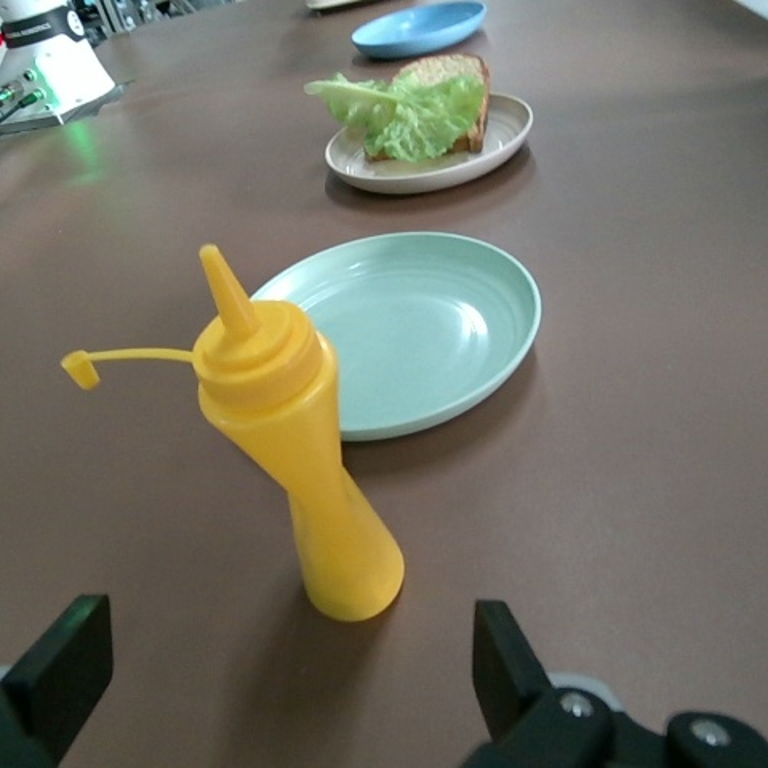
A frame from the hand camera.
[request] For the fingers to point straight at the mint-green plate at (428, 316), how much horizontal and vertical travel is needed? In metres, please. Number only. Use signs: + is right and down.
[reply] (0.072, -0.077)
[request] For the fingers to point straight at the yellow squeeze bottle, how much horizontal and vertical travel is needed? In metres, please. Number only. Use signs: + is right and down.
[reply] (-0.010, -0.064)
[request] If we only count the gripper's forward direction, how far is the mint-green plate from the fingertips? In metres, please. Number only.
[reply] 0.255
